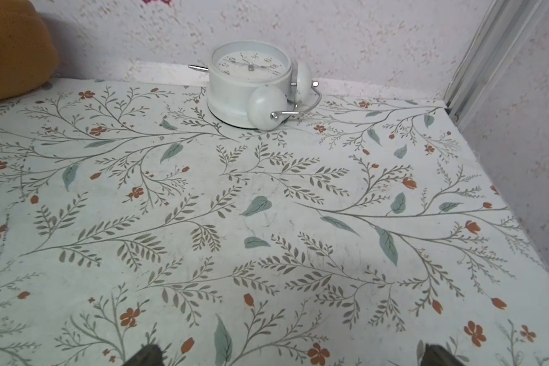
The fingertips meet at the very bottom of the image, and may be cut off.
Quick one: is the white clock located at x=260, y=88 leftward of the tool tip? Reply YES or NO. YES
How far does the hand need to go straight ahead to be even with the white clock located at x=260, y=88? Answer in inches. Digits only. 10.0
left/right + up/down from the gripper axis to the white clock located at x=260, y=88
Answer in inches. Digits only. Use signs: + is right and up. [-1.5, 2.6]
